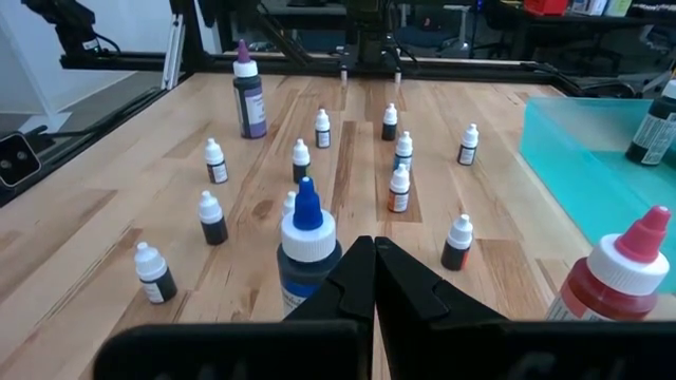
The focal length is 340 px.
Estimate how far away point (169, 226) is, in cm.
31.3
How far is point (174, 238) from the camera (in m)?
0.300
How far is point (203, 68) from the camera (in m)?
0.716
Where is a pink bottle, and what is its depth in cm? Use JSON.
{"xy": [614, 280], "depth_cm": 15.5}
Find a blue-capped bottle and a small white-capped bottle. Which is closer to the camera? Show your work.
Blue-capped bottle: pixel (308, 251), depth: about 16.7 cm
Small white-capped bottle: pixel (399, 184), depth: about 31.8 cm
Depths: 16.7 < 31.8
Closer to the camera: blue-capped bottle
